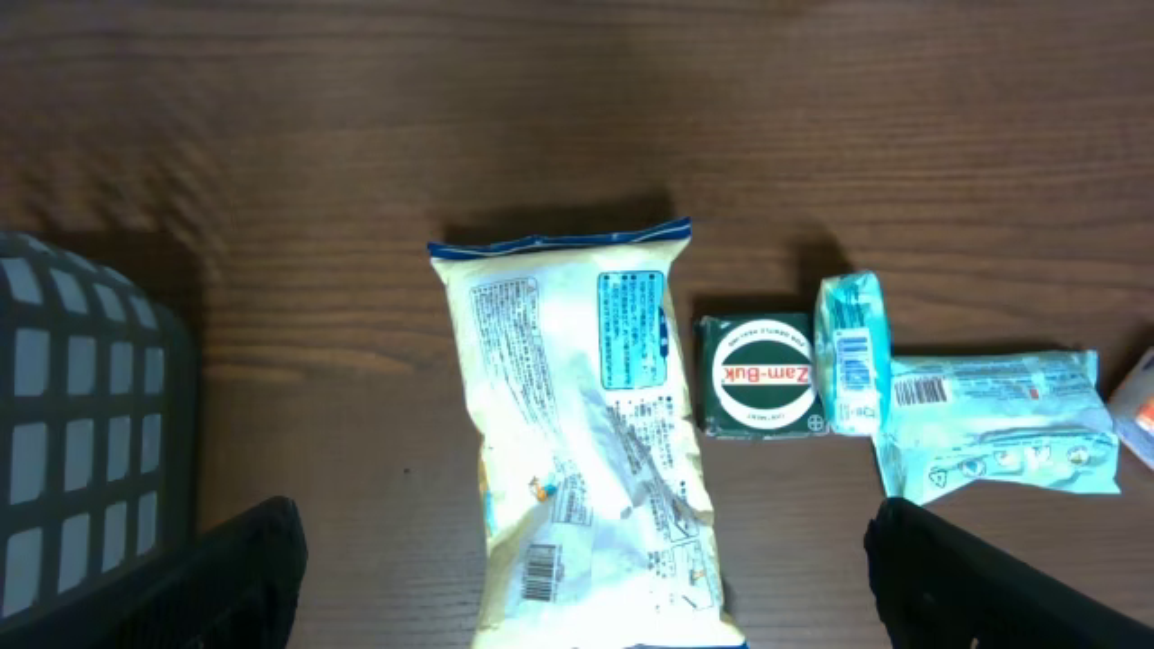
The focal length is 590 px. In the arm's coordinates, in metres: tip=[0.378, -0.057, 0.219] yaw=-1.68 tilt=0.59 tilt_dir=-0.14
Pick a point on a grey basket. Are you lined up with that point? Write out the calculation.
Grey basket: pixel (98, 357)
Going straight down, the gripper lands at: (570, 448)
Offset right in the picture ~ -0.191 m
Offset up in the picture ~ 0.037 m
Picture right, in the arm's axes = (cos(yaw), sin(yaw)) = (cos(-1.68), sin(-1.68)) = (-0.109, -0.994)
Picture up, in the arm's axes = (-sin(yaw), cos(yaw)) = (0.994, -0.109)
Move = offset right * picture right + offset up * picture up = -0.191 * (-0.109, -0.994) + 0.037 * (0.994, -0.109) = (0.058, 0.186) m
Goal = tip + move = (0.378, -0.057) + (0.058, 0.186) = (0.436, 0.129) m
Distance to move = sqrt(0.058**2 + 0.186**2) = 0.195 m
Lined up (within 0.02 m)? 0.195 >= 0.02, so no
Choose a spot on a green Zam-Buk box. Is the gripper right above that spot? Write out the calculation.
Green Zam-Buk box: pixel (760, 395)
Going straight down, the gripper lands at: (570, 448)
Offset right in the picture ~ 0.096 m
Offset up in the picture ~ 0.027 m
Picture right, in the arm's axes = (cos(yaw), sin(yaw)) = (cos(-1.68), sin(-1.68)) = (-0.109, -0.994)
Picture up, in the arm's axes = (-sin(yaw), cos(yaw)) = (0.994, -0.109)
Move = offset right * picture right + offset up * picture up = 0.096 * (-0.109, -0.994) + 0.027 * (0.994, -0.109) = (0.016, -0.098) m
Goal = tip + move = (0.378, -0.057) + (0.016, -0.098) = (0.394, -0.155) m
Distance to move = sqrt(0.016**2 + (-0.098)**2) = 0.099 m
Lined up (within 0.02 m)? 0.099 >= 0.02, so no
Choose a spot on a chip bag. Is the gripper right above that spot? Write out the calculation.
Chip bag: pixel (603, 575)
Going straight down, the gripper lands at: (570, 448)
Offset right in the picture ~ 0.016 m
Offset up in the picture ~ -0.058 m
Picture right, in the arm's axes = (cos(yaw), sin(yaw)) = (cos(-1.68), sin(-1.68)) = (-0.109, -0.994)
Picture up, in the arm's axes = (-sin(yaw), cos(yaw)) = (0.994, -0.109)
Move = offset right * picture right + offset up * picture up = 0.016 * (-0.109, -0.994) + (-0.058) * (0.994, -0.109) = (-0.059, -0.010) m
Goal = tip + move = (0.378, -0.057) + (-0.059, -0.010) = (0.319, -0.067) m
Distance to move = sqrt((-0.059)**2 + (-0.010)**2) = 0.060 m
Lined up (within 0.02 m)? 0.060 >= 0.02, so no
